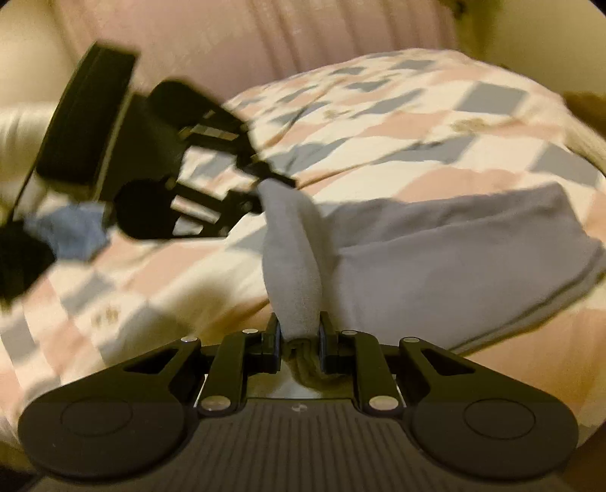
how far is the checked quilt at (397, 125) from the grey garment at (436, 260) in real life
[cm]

40.5 cm

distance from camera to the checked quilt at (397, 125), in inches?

21.0 in

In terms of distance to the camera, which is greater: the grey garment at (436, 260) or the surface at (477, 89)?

The surface at (477, 89)

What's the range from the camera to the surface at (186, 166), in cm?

77.1 cm

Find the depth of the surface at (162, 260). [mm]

449 mm

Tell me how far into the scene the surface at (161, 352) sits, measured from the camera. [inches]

3.0 in

